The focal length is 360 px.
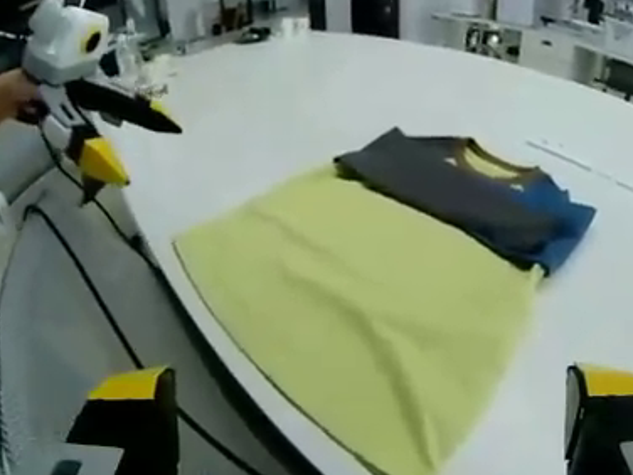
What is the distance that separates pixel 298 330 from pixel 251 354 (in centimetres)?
4.6

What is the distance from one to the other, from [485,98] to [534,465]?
2.435 feet

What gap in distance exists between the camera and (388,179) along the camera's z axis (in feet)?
1.485

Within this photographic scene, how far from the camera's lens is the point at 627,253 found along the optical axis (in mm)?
301

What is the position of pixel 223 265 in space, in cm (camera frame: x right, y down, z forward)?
(-10.1, 3.0, 37.4)

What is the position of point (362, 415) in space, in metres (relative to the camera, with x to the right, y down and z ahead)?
(0.029, 0.129, 0.235)

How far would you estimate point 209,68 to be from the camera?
1.178m

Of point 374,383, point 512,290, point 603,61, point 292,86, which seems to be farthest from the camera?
point 603,61

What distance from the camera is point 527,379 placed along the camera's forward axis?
0.751 ft

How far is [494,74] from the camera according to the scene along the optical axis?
848 mm

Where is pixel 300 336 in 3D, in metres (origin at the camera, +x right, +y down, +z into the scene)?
(-0.015, 0.084, 0.297)

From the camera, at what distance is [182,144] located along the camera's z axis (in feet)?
2.123

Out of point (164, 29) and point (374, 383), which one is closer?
point (374, 383)

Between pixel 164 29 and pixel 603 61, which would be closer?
pixel 603 61

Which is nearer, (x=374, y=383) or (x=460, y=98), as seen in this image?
(x=374, y=383)

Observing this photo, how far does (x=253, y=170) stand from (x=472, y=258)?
0.341 metres

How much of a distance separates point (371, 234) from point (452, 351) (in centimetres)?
16.4

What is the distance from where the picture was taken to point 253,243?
39.6 cm

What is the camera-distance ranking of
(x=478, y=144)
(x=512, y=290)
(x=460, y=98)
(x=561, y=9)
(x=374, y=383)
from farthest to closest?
(x=561, y=9), (x=460, y=98), (x=478, y=144), (x=512, y=290), (x=374, y=383)

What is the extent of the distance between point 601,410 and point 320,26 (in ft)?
12.934

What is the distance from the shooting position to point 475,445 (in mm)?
201

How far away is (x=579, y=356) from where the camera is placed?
0.756 feet

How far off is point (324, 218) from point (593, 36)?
286.7cm
